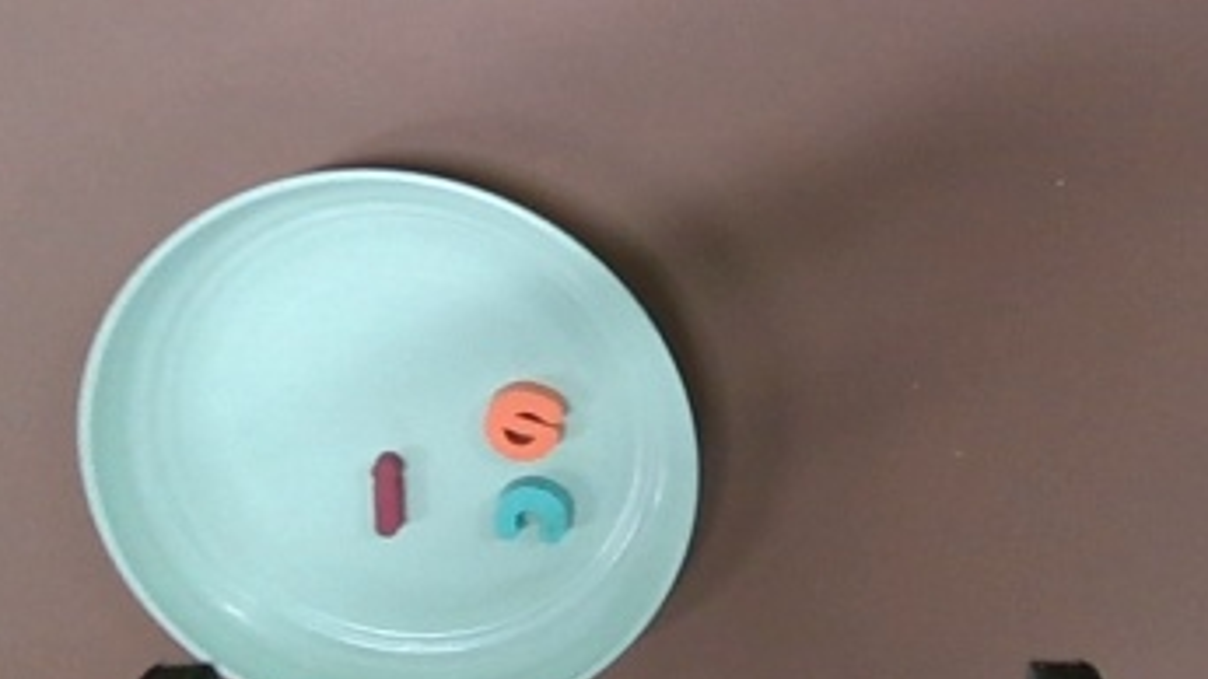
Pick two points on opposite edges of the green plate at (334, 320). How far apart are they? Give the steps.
Real size ≈ 19.6 cm
Edge pixels: (82, 451), (695, 451)
Apparent size = 695 - 82 = 613 px
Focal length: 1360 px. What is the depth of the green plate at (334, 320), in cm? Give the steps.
Distance from the camera = focal length × real size / apparent size = 1360 × 19.6 / 613 = 43.5 cm
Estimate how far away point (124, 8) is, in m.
0.418
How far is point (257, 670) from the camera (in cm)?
45.4
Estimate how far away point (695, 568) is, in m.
0.465
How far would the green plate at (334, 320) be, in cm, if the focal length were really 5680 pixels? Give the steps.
Distance from the camera = focal length × real size / apparent size = 5680 × 19.6 / 613 = 181.6 cm
